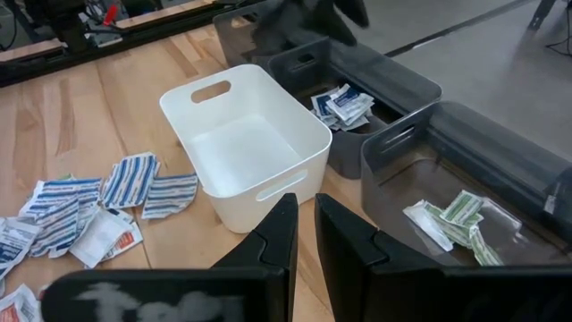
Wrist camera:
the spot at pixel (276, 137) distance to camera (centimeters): 41
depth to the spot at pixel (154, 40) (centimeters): 65
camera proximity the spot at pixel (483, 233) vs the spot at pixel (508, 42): spot at pixel (483, 233)
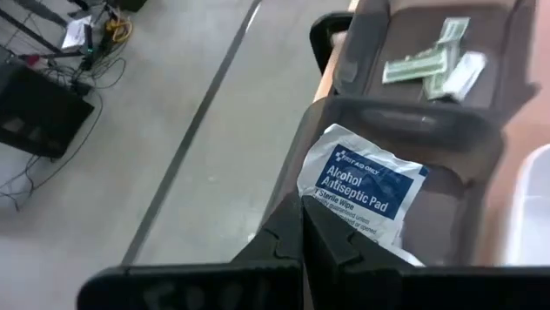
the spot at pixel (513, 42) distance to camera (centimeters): 27
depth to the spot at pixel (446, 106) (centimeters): 20
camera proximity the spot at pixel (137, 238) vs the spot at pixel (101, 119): spot at pixel (137, 238)
